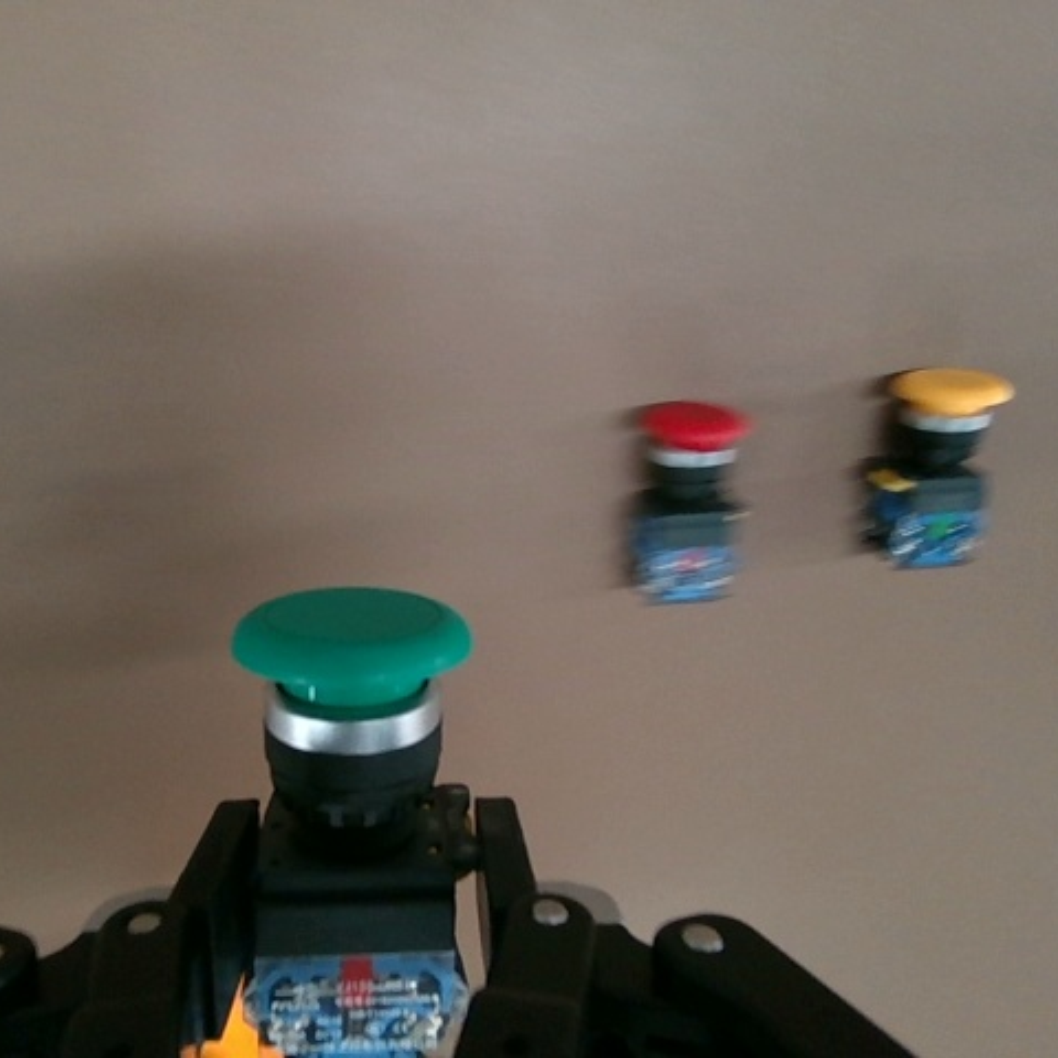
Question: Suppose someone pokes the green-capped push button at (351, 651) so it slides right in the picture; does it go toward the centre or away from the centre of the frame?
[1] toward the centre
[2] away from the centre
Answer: [1] toward the centre

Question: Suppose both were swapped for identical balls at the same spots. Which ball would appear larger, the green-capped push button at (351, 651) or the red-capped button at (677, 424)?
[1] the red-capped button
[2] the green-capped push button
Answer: [2] the green-capped push button

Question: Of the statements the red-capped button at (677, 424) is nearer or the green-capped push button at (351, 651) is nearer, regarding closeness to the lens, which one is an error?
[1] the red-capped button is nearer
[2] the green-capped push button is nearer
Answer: [1] the red-capped button is nearer

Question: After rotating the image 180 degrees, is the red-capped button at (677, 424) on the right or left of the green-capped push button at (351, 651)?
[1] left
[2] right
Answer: [1] left

